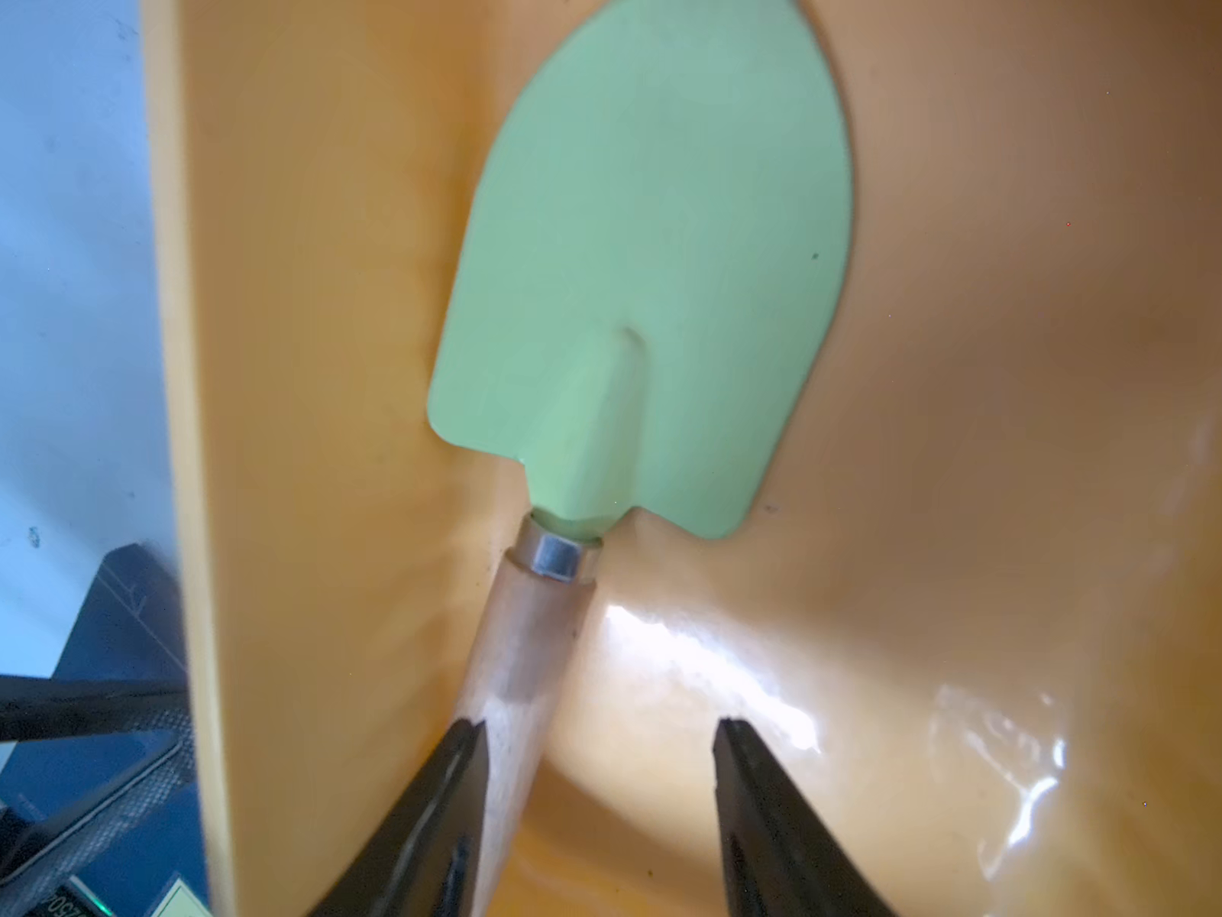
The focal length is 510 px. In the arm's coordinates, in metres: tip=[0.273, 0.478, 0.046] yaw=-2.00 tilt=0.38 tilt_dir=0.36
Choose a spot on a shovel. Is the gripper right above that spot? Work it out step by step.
Shovel: at (647, 279)
Going straight down, the gripper lands at: (623, 651)
Error right in the picture ≈ 0.004 m
Error up in the picture ≈ 0.080 m
Picture right, in the arm's axes = (cos(yaw), sin(yaw)) = (cos(-2.00), sin(-2.00)) = (-0.416, -0.909)
Picture up, in the arm's axes = (-sin(yaw), cos(yaw)) = (0.909, -0.416)
Move = error right × picture right + error up × picture up = 0.004 × (-0.416, -0.909) + 0.080 × (0.909, -0.416) = (0.071, -0.037) m
New position = tip + move = (0.273, 0.478) + (0.071, -0.037) = (0.344, 0.441) m
Length of the move = √(0.071² + (-0.037)²) = 0.080 m
Lined up (within 0.02 m)? 0.080 ≥ 0.02, so no
